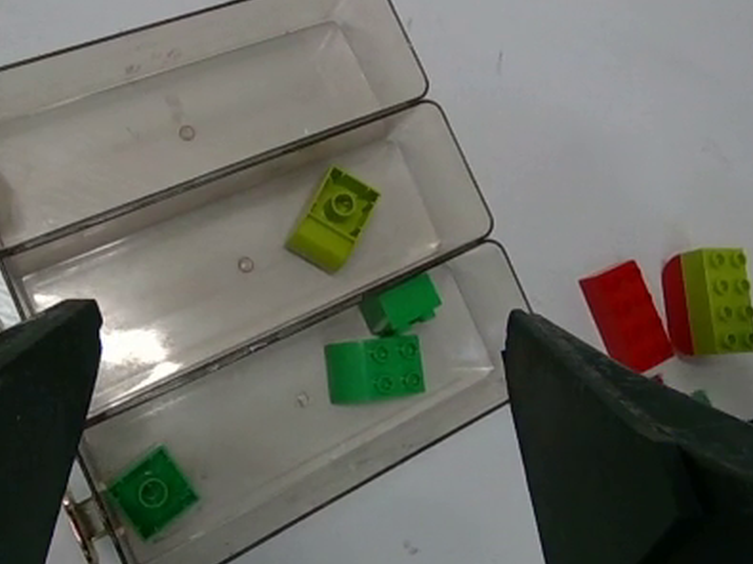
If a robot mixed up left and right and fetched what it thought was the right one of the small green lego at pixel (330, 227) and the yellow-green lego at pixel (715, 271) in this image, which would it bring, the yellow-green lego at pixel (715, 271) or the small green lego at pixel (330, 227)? the small green lego
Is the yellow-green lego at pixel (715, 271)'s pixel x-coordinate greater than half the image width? yes
